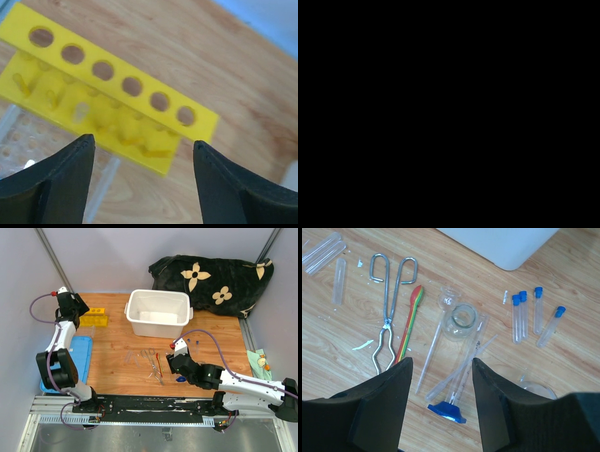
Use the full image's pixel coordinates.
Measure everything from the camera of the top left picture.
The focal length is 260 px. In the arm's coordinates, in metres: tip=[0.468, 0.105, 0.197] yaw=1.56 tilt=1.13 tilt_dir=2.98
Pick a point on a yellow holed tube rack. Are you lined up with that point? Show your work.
Yellow holed tube rack: at (103, 72)
Where the gripper would land if lowered straight down: (100, 159)
Error right in the picture ≈ -0.012 m
Error up in the picture ≈ 0.080 m
Picture right, in the arm's axes = (cos(yaw), sin(yaw)) = (cos(1.56), sin(1.56)) = (0.011, 1.000)
Picture up, in the arm's axes = (-sin(yaw), cos(yaw)) = (-1.000, 0.011)
Move = error right · picture right + error up · picture up = -0.012 · (0.011, 1.000) + 0.080 · (-1.000, 0.011) = (-0.080, -0.011) m
Goal = tip + move = (0.468, 0.105) + (-0.080, -0.011) = (0.388, 0.094) m
Distance to move = √((-0.080)² + (-0.011)²) = 0.081 m
Lined up (within 0.02 m)? 0.081 ≥ 0.02, so no
